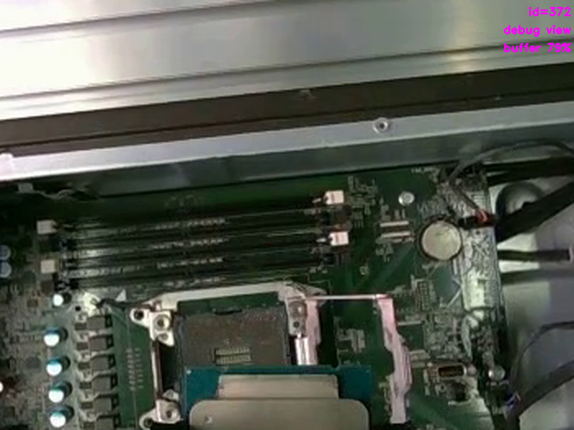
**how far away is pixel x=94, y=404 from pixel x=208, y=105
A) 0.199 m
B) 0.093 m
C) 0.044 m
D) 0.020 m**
A)

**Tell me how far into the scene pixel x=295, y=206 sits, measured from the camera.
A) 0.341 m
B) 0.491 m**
A)

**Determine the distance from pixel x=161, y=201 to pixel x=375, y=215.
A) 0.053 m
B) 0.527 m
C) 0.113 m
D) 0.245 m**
C)

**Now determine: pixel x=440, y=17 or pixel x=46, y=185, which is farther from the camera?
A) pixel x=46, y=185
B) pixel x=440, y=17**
B)

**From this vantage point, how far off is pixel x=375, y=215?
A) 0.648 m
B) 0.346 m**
B)

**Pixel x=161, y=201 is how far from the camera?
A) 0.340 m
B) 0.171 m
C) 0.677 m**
A)

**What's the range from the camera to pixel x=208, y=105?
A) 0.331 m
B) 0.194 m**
B)

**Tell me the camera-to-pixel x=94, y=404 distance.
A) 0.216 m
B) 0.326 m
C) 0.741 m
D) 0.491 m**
B)

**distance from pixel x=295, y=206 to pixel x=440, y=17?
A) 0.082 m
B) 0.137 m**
B)

